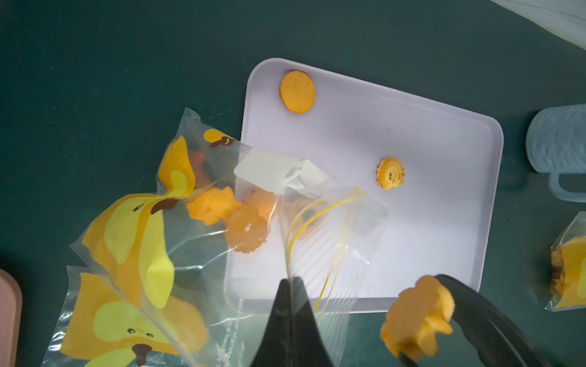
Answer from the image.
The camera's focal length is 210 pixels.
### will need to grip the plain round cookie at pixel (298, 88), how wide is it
The estimated width of the plain round cookie at pixel (298, 88) is 4.0 cm.

